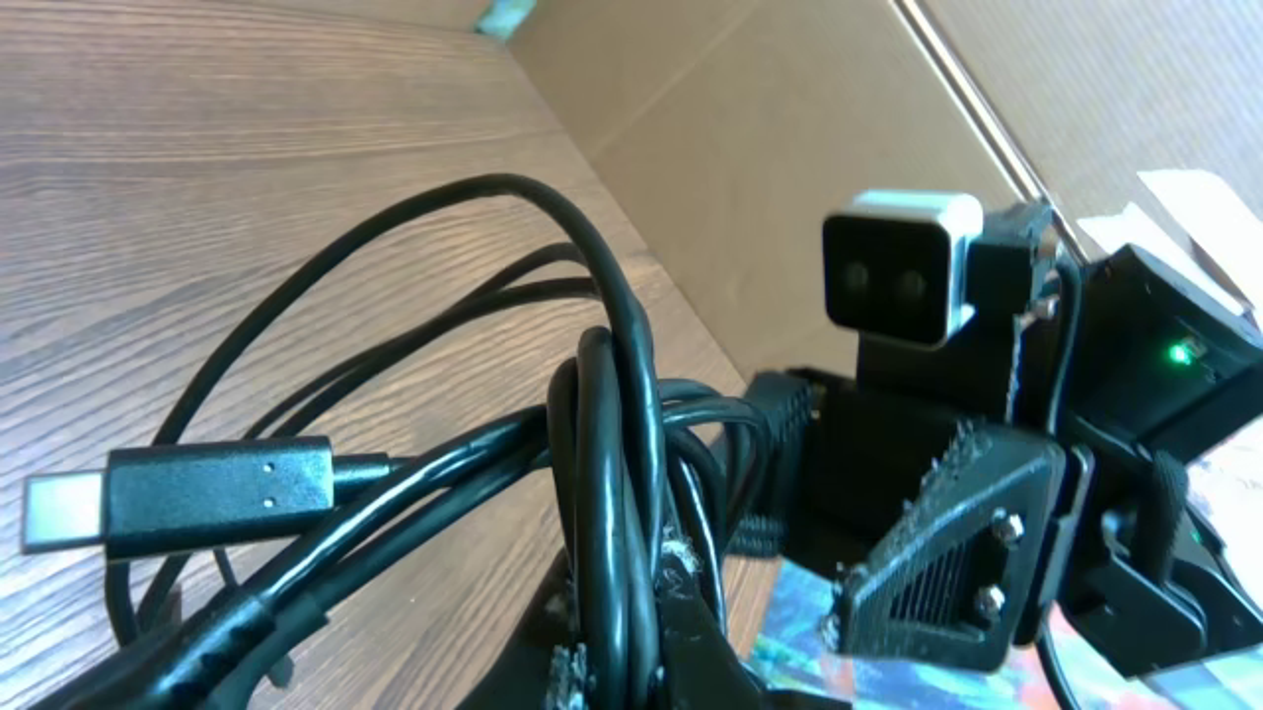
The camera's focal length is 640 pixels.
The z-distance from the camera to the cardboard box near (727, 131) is 33 inches.
